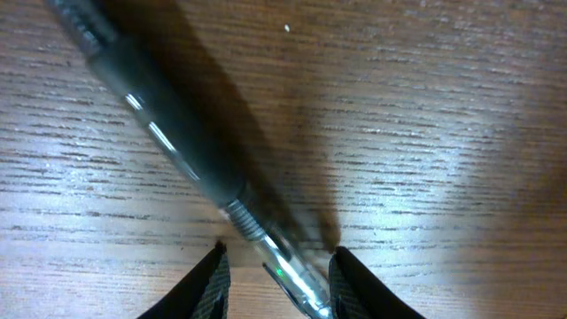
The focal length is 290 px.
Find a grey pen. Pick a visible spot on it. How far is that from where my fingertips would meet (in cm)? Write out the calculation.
Where the fingertips would meet: at (282, 262), depth: about 9.5 cm
Grey pen: at (119, 61), depth: about 5.6 cm
Forward = object depth - fingertip depth = 5.6 - 9.5 = -3.9 cm
Right of the fingertips: about -3.2 cm
Down from the fingertips: about -5.3 cm
Straight-line distance = sqrt(forward^2 + right^2 + down^2) = sqrt((-3.9)^2 + (-3.2)^2 + (-5.3)^2) = 7.3 cm
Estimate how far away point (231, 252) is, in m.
0.095
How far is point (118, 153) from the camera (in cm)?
7.3
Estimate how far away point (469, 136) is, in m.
0.075
